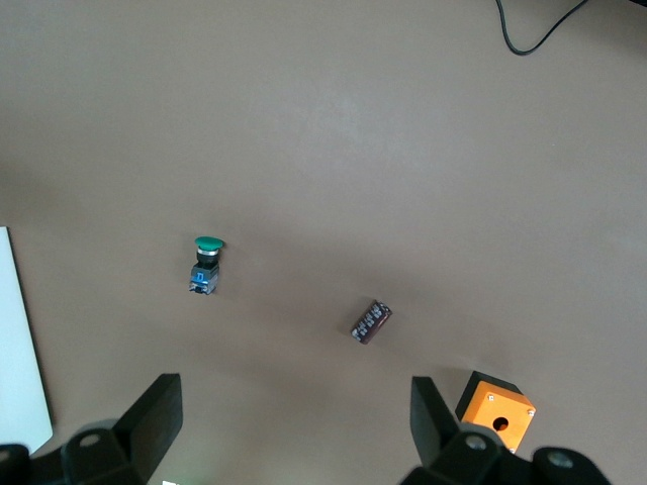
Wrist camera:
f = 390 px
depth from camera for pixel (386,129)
544 millimeters
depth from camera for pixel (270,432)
632 millimeters
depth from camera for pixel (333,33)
528 millimeters
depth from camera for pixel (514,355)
587 millimeters
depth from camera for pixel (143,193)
579 millimeters
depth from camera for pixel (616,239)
550 millimeters
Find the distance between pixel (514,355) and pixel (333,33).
533 millimeters
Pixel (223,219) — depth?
579 millimeters
